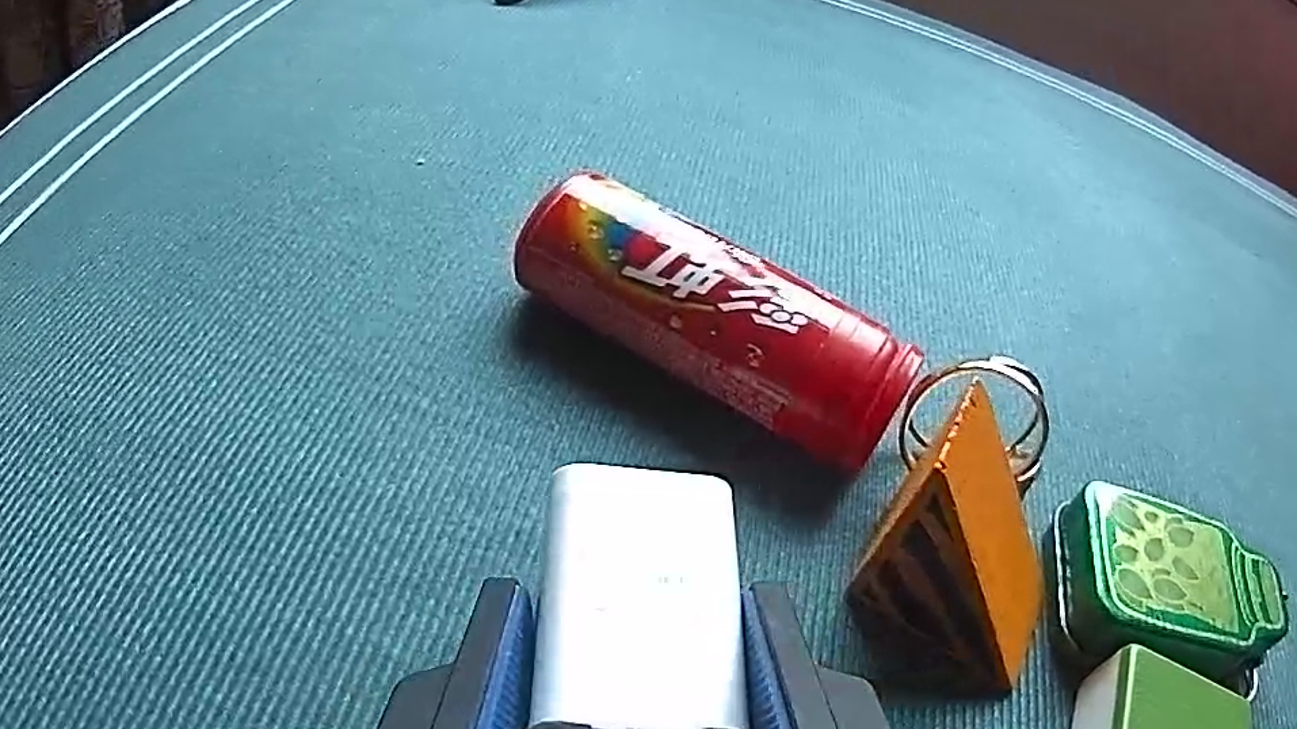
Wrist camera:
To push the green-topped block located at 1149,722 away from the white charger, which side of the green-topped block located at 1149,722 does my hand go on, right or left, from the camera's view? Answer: left
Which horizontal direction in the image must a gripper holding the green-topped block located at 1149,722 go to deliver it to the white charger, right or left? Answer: left
